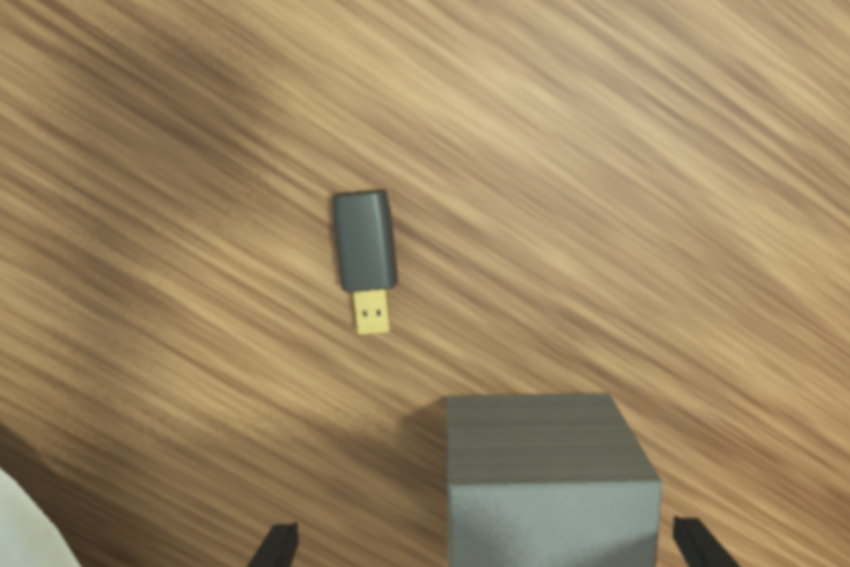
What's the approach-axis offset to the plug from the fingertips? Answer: Approximately 1.2 inches.
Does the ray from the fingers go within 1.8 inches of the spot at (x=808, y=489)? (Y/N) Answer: N.
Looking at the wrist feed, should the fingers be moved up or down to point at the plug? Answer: Up.
